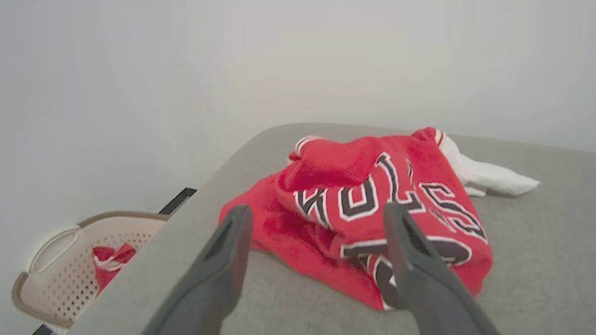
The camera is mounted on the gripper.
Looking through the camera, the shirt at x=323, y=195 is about 9.2 in away.
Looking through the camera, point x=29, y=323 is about 26.8 in away.
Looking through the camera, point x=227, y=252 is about 3.4 in away.
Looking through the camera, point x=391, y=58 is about 24.3 in away.
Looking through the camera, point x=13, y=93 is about 22.9 in away.
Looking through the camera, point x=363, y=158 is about 10.6 in away.
